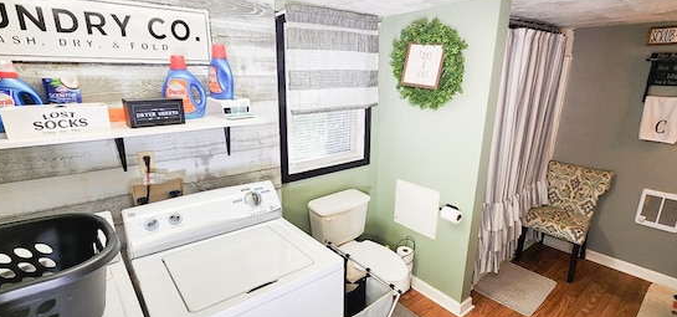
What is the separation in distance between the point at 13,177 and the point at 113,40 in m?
0.64

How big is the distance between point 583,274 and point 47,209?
3545mm

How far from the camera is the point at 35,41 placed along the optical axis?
3.95 feet

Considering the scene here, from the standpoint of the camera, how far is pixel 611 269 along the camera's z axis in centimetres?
274

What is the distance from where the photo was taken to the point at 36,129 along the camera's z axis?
1041mm

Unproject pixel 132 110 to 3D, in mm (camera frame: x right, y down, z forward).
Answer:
(-738, -172, 1184)

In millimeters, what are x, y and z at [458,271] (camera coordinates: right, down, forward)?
(797, 749, 2143)

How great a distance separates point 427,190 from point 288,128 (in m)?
1.02

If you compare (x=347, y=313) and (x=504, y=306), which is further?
(x=504, y=306)

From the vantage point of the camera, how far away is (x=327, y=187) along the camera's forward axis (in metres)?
2.30

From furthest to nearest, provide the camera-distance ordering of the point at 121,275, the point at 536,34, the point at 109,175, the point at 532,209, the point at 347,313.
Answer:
the point at 532,209 → the point at 536,34 → the point at 347,313 → the point at 109,175 → the point at 121,275

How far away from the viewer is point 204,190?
1.68 metres

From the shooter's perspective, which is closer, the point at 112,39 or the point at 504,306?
the point at 112,39

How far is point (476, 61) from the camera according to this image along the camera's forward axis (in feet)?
5.96

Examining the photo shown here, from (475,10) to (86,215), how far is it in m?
1.95

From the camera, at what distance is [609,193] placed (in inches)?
106

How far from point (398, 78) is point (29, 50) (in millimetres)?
1816

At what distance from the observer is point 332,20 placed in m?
1.98

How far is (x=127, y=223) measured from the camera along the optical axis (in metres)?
1.29

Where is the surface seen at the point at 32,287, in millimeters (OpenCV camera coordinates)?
(-663, 281, 707)

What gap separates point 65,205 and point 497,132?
2304 millimetres

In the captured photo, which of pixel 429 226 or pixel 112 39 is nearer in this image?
pixel 112 39

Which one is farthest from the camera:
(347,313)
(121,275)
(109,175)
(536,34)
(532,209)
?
(532,209)
